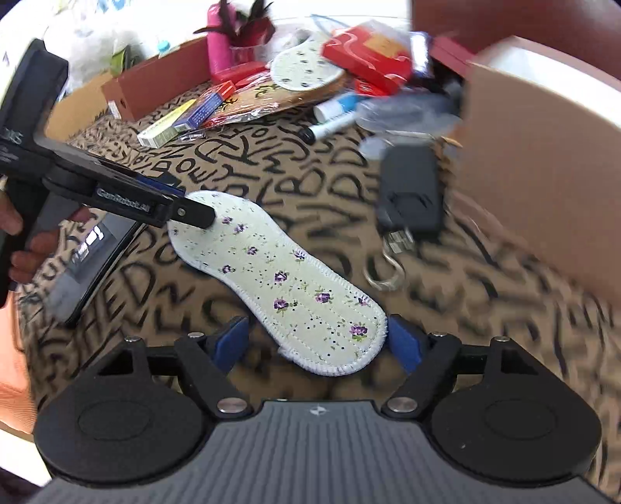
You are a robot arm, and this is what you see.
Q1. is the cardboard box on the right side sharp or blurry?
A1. Blurry

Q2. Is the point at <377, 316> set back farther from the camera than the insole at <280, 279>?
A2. no

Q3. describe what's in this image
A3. A gripper is over a cluttered table with a brown and black letter-print cover, holding a white floral insole-shaped pad, while a hand at the left holds a black handheld tool against the pad.

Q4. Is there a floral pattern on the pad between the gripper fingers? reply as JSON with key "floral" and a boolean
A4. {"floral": true}

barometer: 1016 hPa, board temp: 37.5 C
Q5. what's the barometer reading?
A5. The barometer reads 1016 hPa.

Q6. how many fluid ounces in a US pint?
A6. A US pint is 16 US fluid ounces.

